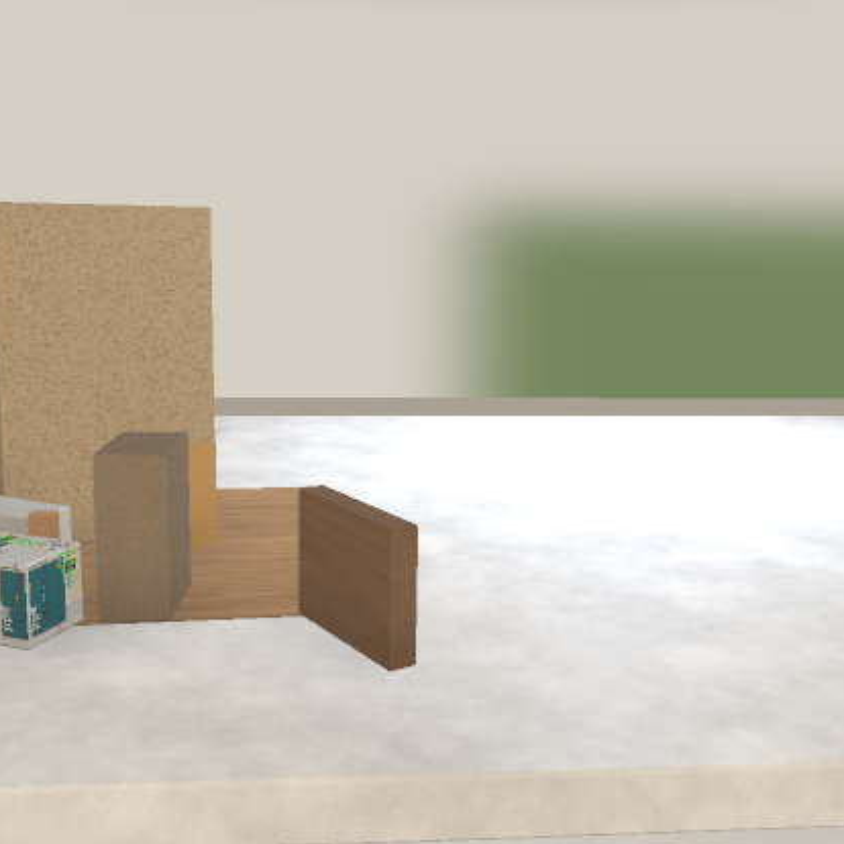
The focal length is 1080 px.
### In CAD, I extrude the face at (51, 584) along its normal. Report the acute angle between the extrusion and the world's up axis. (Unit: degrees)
90

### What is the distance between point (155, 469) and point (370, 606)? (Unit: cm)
13.3

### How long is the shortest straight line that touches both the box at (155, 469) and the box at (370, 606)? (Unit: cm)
6.6

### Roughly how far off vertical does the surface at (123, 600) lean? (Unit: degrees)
0

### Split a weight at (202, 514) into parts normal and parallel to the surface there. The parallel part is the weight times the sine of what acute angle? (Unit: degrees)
90

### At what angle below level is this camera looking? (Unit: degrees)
11

